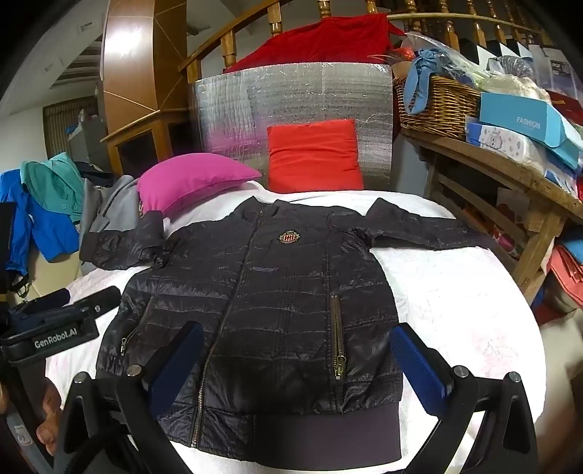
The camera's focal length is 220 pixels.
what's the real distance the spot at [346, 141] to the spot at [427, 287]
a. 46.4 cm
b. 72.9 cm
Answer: b
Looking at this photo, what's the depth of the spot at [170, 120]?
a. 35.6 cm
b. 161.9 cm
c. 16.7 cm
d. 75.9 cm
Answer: d
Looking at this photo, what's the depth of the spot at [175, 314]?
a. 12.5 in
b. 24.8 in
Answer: a
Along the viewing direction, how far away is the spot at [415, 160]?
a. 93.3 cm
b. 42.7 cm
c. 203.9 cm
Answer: a
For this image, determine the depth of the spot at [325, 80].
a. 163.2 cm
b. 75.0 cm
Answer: b
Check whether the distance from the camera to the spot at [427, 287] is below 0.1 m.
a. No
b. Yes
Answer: a
